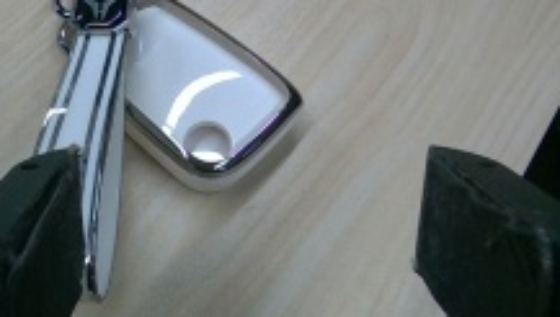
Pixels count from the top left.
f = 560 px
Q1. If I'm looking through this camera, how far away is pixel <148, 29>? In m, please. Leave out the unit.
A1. 0.157

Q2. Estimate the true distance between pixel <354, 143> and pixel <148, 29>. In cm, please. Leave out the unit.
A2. 6.9

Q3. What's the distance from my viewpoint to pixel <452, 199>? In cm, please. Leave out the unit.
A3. 9.0

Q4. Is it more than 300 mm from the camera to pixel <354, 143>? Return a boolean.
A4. false

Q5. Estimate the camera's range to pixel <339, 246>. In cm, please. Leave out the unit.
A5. 15.5

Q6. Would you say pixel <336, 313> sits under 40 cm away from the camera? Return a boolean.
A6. true

